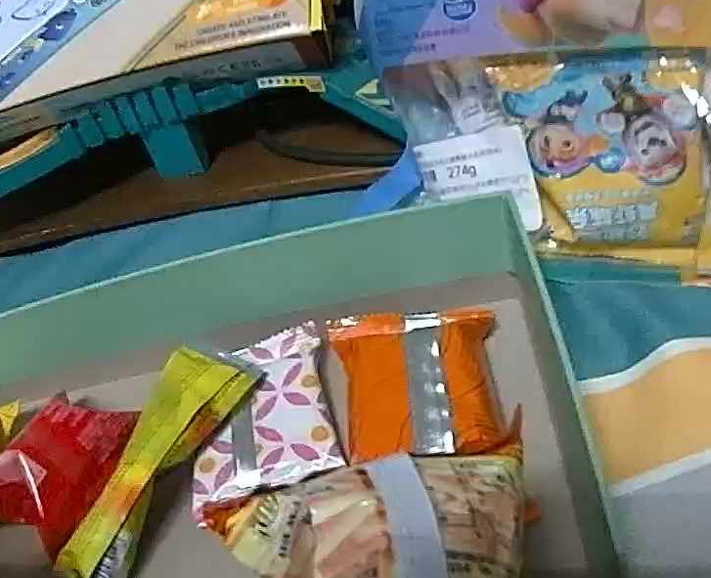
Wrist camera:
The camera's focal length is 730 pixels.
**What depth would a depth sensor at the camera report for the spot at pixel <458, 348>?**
279 mm

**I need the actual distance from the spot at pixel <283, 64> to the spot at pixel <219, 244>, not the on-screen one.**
114 mm

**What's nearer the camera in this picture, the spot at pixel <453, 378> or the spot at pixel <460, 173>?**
the spot at pixel <453, 378>

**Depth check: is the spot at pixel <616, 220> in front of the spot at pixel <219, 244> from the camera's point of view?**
yes

